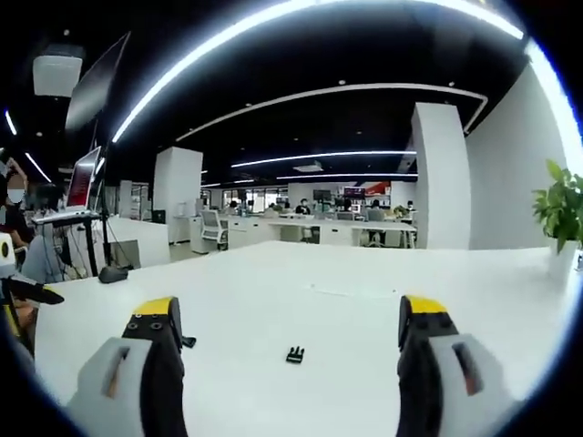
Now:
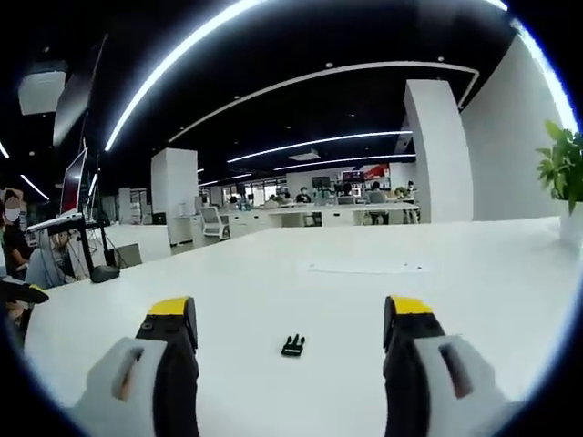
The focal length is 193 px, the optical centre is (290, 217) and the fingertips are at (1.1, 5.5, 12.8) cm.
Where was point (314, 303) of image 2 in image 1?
[312, 321]
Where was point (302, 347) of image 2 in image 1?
[302, 356]
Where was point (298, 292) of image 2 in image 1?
[298, 310]
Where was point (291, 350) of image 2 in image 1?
[293, 358]
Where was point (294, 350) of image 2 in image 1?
[296, 358]
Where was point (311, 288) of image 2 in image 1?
[310, 307]
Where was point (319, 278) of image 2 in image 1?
[317, 299]
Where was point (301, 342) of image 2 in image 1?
[301, 353]
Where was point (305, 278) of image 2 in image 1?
[306, 296]
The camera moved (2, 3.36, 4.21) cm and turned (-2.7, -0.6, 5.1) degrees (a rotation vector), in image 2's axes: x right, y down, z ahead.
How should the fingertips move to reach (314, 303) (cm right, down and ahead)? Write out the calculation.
Same point in image 1: (312, 321)
Lens distortion: too large to triangulate
Depth by eye ≈ 25.7 cm
Right of the camera ≈ 3.4 cm
Down from the camera ≈ 12.3 cm
From the fingertips = (right, down, depth) - fingertips = (3.4, 12.3, 25.7) - (1.1, 5.5, 12.8) = (2.3, 6.8, 12.9) cm
Between the fingers? no
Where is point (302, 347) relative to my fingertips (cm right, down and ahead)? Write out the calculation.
Same point in image 1: (302, 356)
Lens distortion: too large to triangulate
Depth by eye ≈ 16.1 cm
Right of the camera ≈ 1.1 cm
Down from the camera ≈ 13.0 cm
From the fingertips = (right, down, depth) - fingertips = (1.1, 13.0, 16.1) - (1.1, 5.5, 12.8) = (0.0, 7.5, 3.3) cm
Between the fingers? no
